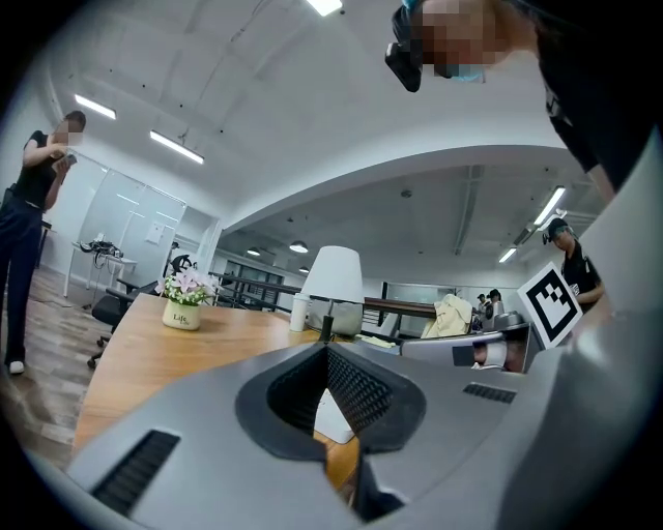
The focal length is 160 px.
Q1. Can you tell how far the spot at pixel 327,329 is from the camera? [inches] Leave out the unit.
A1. 19.6

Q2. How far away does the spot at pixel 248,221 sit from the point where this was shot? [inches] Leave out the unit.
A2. 114.9

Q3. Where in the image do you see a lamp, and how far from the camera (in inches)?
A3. 337,280, 17.6 inches

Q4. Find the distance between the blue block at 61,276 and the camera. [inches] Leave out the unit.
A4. Blue block not visible

